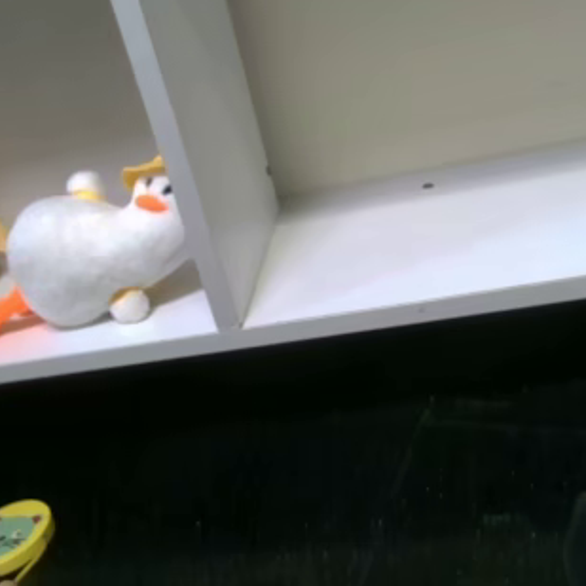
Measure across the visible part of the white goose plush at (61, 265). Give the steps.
True size ≈ 7.4 cm
Endpoints: (49, 198), (73, 325)
Apparent size = √((73 − 49)² + (325 − 198)²) = 129 px
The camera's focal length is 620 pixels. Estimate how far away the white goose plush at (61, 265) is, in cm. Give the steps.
Distance from the camera = focal length × true size / apparent size = 620 × 7.4 / 129 = 35.6 cm
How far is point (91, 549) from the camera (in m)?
0.332
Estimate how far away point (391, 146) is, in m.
0.468
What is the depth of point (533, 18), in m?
0.418
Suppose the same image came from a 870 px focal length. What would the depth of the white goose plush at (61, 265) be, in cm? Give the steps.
Distance from the camera = focal length × true size / apparent size = 870 × 7.4 / 129 = 49.9 cm
